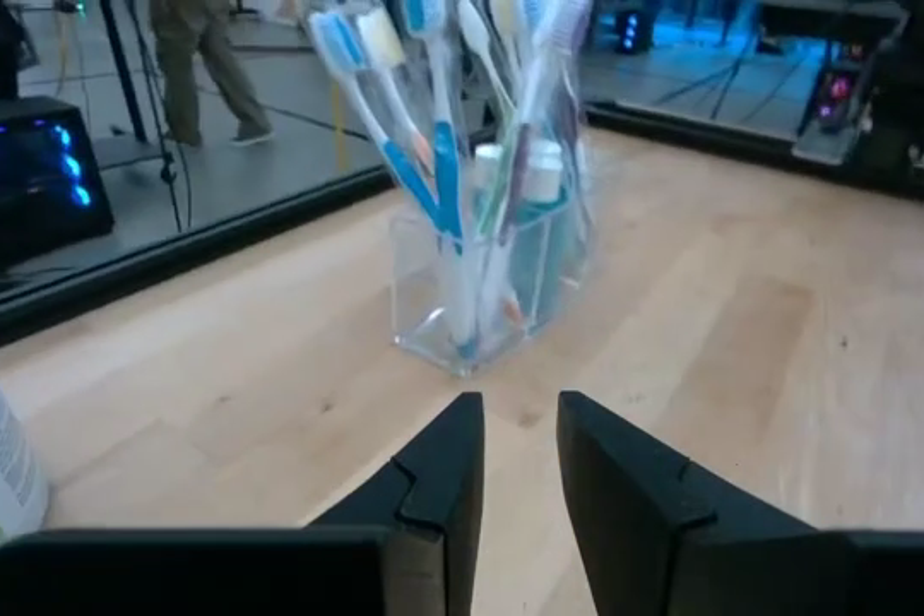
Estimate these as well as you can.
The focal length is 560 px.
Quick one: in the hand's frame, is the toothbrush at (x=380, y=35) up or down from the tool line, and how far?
Up by 3.5 inches
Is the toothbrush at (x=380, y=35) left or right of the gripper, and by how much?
Left by 2.0 inches
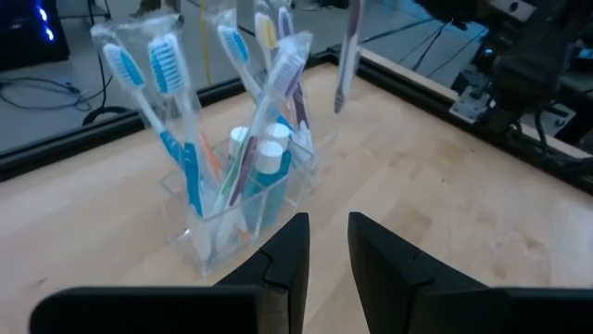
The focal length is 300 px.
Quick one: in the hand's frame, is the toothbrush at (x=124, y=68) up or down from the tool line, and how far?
Up by 2.0 inches
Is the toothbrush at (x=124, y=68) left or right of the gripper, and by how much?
Left by 4.8 inches
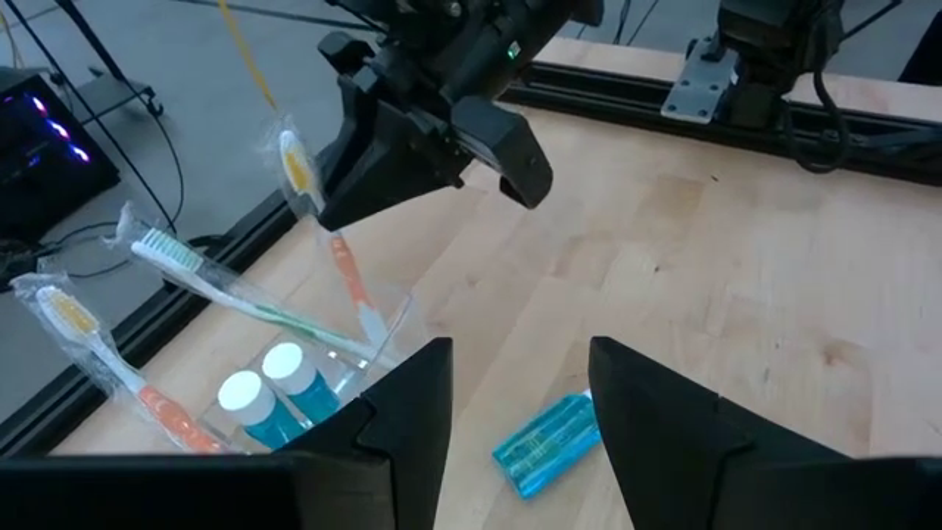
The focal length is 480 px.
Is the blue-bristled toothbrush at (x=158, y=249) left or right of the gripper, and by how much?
Left by 6.6 inches
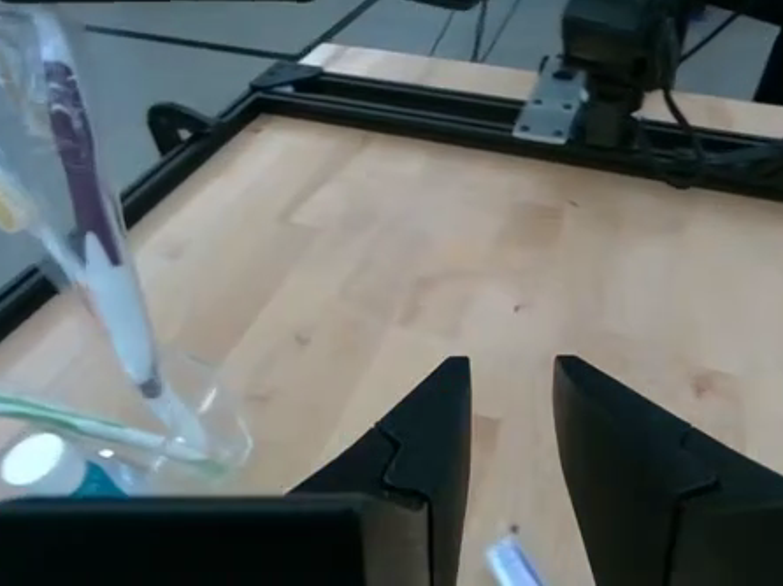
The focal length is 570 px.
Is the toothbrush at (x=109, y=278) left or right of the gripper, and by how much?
Left by 4.7 inches
